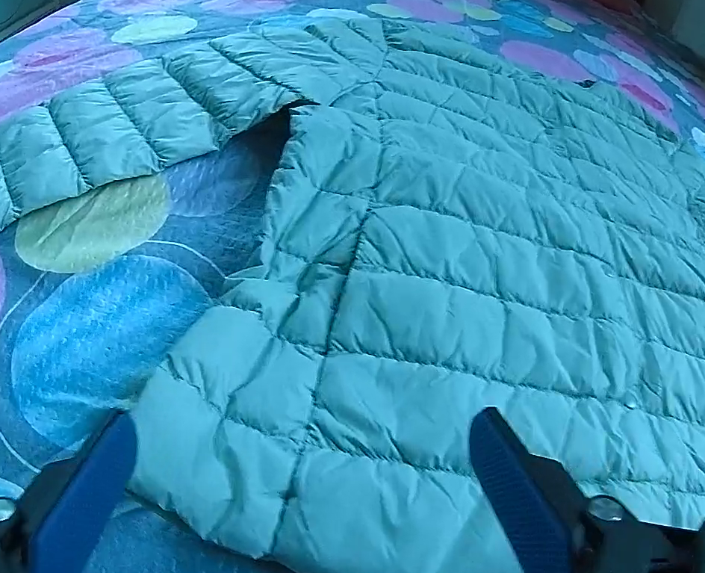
Distance of point (132, 209) from the lens, in metres?
0.261
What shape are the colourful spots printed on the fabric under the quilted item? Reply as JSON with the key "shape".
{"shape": "round"}
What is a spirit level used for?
It is used to check whether a surface is perfectly horizontal or vertical.
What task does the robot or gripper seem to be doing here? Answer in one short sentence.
It seems to be getting ready to fold or straighten a garment laid out flat.
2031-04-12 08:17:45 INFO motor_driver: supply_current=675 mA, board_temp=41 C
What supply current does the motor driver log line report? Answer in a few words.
675 mA
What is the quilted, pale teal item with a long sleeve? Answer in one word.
Jacket
